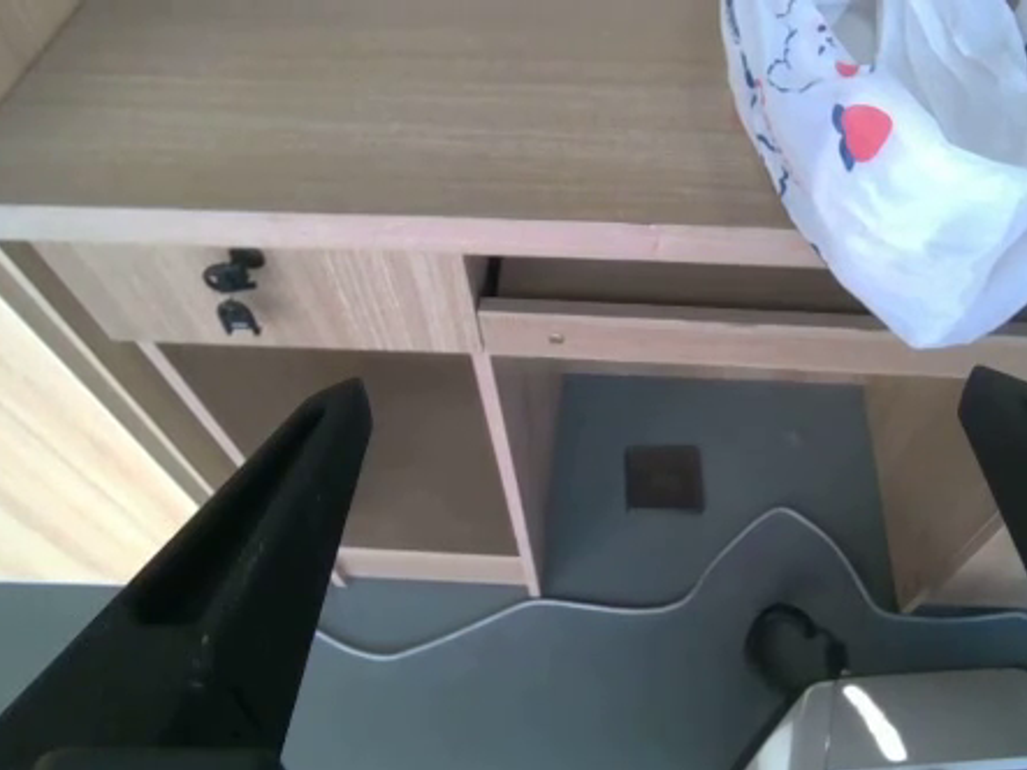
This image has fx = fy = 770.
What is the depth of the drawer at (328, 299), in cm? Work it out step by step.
Real size ≈ 27.0 cm
Edge pixels: (73, 291), (474, 304)
Apparent size = sqrt((474 - 73)^2 + (304 - 291)^2) = 401 px
Distance from the camera = focal length * real size / apparent size = 770 * 27.0 / 401 = 51.8 cm
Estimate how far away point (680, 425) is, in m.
1.113
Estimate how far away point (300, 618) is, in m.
0.101
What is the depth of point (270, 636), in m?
0.092
